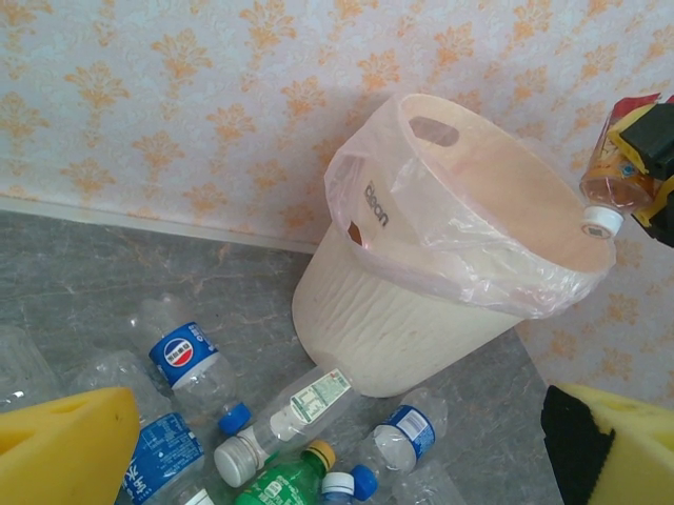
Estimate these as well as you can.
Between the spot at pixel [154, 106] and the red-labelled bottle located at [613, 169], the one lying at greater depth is the spot at pixel [154, 106].
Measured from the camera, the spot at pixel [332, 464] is 42 cm away.
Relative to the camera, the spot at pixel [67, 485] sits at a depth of 7 cm.
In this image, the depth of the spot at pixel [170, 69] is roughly 44 cm.
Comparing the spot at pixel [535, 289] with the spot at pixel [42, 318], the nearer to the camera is the spot at pixel [535, 289].
